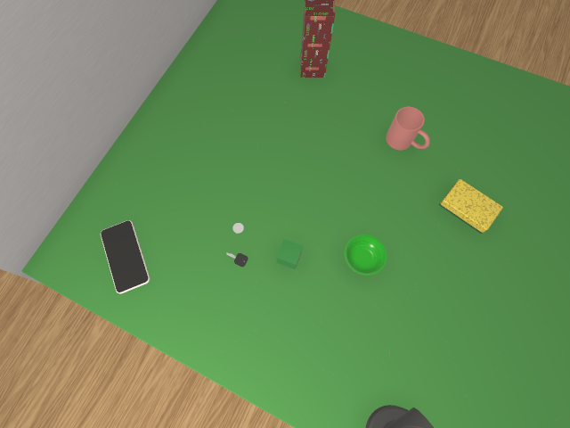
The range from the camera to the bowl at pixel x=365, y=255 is 90.2 centimetres.
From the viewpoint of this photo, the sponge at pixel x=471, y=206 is 92.1 centimetres away.
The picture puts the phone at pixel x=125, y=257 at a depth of 88.4 centimetres.
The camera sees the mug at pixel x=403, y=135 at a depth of 94.4 centimetres.
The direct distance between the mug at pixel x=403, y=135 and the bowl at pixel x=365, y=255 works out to 29.1 centimetres.
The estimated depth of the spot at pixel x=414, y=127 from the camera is 98.5 centimetres.
